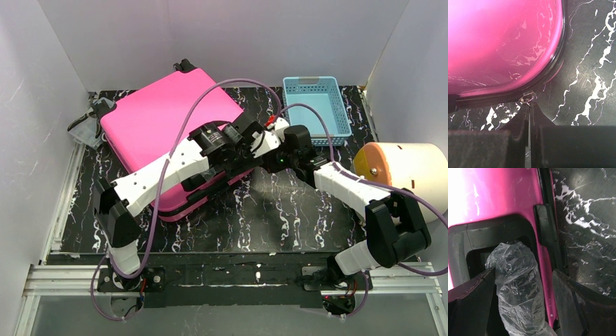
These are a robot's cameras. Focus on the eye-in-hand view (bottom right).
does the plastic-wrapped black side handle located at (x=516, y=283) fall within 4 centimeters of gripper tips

Yes.

